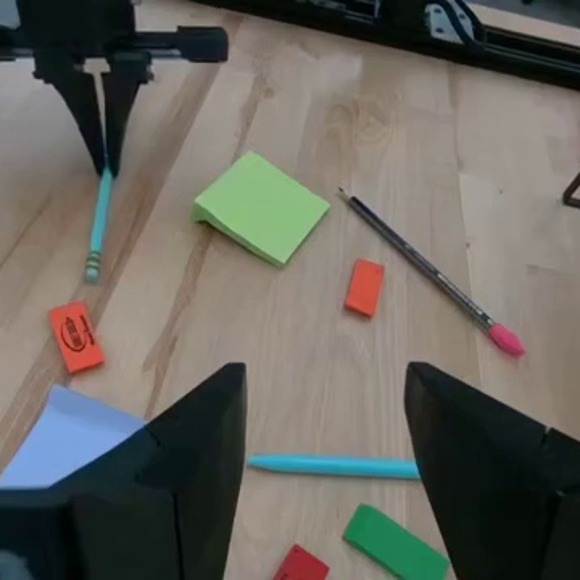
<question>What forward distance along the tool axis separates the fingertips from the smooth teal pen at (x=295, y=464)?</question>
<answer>Something like 4.9 in.</answer>
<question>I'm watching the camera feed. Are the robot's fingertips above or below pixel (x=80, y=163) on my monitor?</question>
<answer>The robot's fingertips appear below pixel (x=80, y=163) in the image.</answer>
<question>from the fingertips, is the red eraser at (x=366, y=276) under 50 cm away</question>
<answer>Yes.</answer>
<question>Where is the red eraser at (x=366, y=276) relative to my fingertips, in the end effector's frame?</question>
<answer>Using the gripper's own axes, the move from the fingertips to the red eraser at (x=366, y=276) is 2.1 in to the right, 2.3 in down and 9.5 in forward.</answer>
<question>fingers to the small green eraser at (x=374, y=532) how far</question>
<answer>Approximately 7.1 in.</answer>
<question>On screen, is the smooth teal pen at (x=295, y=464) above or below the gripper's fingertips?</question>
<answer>The smooth teal pen at (x=295, y=464) appears below the gripper's fingertips in the photo.</answer>
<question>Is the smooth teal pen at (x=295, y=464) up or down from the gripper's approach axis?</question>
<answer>In the end effector's frame, pointing straight at the smooth teal pen at (x=295, y=464) requires the gripper to move down.</answer>
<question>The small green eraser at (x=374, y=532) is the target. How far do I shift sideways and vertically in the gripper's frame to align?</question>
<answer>You'd move 1.5 in to the right and 5.7 in down.</answer>
